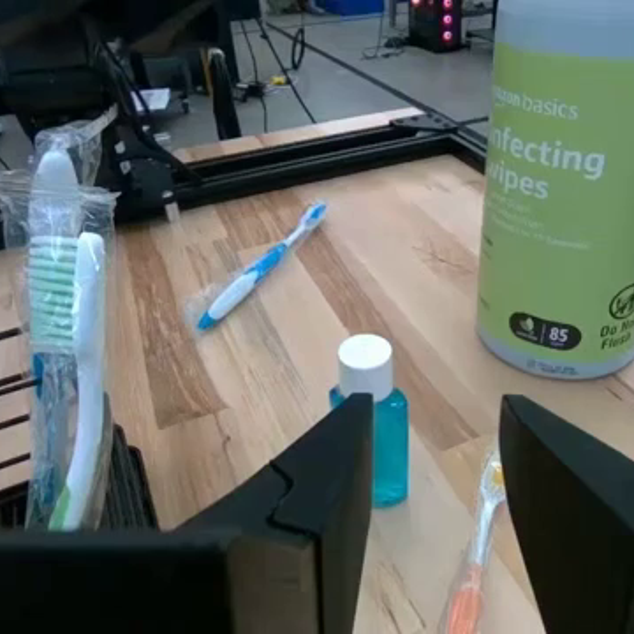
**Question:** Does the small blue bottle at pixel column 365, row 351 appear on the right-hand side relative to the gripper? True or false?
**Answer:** false

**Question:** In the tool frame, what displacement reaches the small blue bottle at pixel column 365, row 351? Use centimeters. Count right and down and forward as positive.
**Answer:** (-1.7, 4.0, 12.1)

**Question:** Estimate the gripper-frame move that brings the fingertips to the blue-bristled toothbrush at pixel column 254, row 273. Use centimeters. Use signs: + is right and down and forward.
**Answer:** (-11.0, 6.7, 33.2)

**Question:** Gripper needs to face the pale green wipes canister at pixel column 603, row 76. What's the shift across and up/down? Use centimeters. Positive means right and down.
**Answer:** (8.4, -6.7)

